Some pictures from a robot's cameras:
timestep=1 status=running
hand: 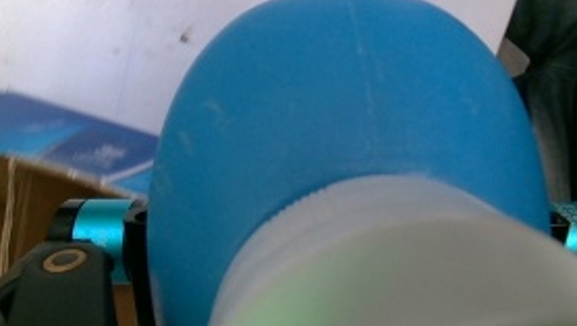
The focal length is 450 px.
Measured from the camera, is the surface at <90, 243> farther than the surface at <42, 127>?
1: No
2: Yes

1

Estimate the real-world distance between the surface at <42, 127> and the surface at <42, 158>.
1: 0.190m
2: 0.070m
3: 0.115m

2

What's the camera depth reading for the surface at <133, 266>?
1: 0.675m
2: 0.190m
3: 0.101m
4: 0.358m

3

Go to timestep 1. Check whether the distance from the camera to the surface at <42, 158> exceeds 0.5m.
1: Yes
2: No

2

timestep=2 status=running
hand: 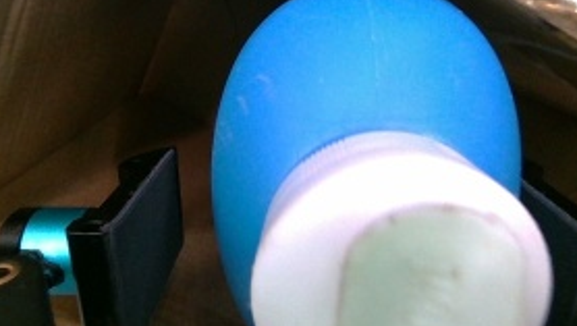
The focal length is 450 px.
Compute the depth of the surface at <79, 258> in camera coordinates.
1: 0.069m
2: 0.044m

1

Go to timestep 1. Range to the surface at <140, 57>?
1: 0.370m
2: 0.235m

1

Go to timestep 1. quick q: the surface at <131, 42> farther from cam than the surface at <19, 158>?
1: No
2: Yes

2

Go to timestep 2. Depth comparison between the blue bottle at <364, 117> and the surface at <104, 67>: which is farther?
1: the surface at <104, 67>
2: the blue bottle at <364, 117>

1

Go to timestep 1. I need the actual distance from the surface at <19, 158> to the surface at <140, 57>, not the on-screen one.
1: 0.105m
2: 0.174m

2

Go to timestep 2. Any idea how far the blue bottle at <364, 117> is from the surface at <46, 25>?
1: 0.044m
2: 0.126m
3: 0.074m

3

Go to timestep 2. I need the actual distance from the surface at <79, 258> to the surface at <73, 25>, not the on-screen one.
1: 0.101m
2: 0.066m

2

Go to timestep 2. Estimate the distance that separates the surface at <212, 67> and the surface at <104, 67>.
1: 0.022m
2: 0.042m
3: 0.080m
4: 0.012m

3

